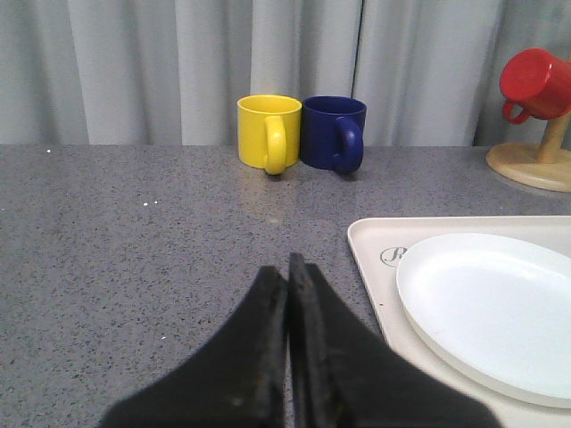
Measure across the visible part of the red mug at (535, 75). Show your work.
Physical size ≈ 8.3 cm
Edges: (535, 48), (535, 117)
Size in pixels = 117 - 48 = 69 px
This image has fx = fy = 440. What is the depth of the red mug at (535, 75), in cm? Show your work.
Depth = focal length · physical size / size in pixels = 440 · 8.3 / 69 = 52.9 cm
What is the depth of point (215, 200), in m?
0.516
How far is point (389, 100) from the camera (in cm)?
66.9
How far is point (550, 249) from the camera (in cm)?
44.6
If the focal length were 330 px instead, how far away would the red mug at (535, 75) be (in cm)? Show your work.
Depth = focal length · physical size / size in pixels = 330 · 8.3 / 69 = 39.7 cm
